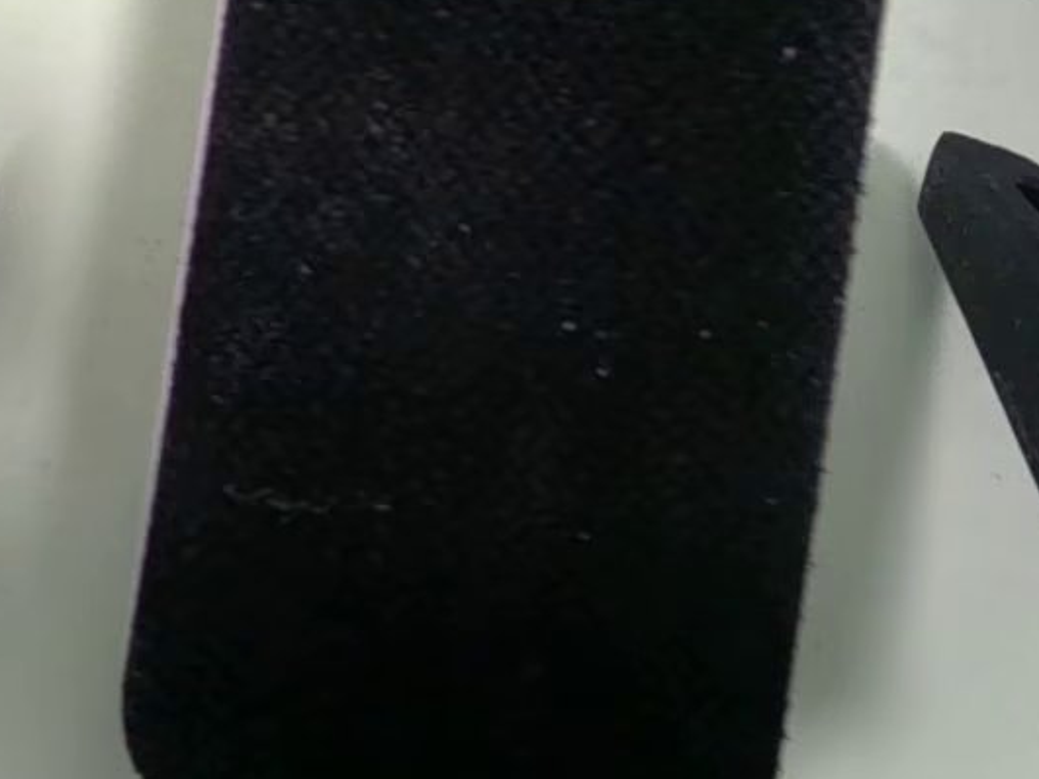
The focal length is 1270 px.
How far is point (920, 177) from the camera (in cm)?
13.4
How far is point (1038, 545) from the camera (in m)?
0.131
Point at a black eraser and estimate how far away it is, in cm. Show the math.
Pixel: (542, 186)
Edge pixels: (209, 122), (856, 217)
Size in pixels = √((856 − 209)² + (217 − 122)²) = 654 px
Physical size ≈ 5.5 cm
Distance = focal length × physical size / size in pixels = 1270 × 5.5 / 654 = 10.7 cm
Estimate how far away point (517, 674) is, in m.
0.103
